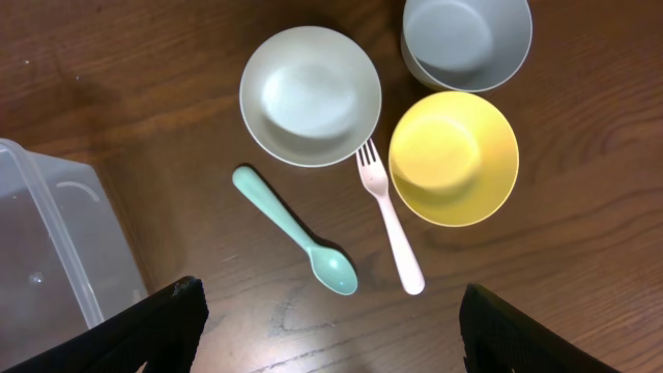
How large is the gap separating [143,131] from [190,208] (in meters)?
0.086

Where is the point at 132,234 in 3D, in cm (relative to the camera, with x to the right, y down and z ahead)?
(-18.6, 4.7, 31.6)

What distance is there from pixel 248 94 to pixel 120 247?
0.583 feet

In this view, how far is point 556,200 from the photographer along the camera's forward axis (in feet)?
1.143

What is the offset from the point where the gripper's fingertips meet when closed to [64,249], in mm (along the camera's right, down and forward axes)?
(-168, 6, 117)

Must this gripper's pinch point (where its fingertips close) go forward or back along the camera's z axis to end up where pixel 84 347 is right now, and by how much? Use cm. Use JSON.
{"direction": "back", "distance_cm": 3.8}

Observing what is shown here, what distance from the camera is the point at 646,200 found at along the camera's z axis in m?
0.356

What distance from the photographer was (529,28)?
0.982 feet

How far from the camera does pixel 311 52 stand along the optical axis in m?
0.310

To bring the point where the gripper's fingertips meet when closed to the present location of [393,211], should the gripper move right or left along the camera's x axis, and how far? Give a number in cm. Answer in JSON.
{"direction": "right", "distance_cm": 6.4}

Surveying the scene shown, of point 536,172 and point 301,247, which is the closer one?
point 301,247

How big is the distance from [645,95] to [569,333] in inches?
10.47

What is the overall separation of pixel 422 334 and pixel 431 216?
0.123 metres

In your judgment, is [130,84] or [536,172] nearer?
[130,84]

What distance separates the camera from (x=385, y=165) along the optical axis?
0.335 meters

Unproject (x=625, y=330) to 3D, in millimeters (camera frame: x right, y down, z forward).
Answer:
(314, 153, 353)

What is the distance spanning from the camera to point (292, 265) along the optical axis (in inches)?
12.86

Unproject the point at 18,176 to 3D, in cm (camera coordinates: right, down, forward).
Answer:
(-28.2, -0.8, 30.2)

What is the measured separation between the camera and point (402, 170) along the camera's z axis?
33.3 cm

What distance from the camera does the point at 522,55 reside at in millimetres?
301

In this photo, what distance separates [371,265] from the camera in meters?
0.332

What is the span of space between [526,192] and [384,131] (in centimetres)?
16.2

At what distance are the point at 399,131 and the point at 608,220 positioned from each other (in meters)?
0.251

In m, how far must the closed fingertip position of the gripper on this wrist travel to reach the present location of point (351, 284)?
0.241
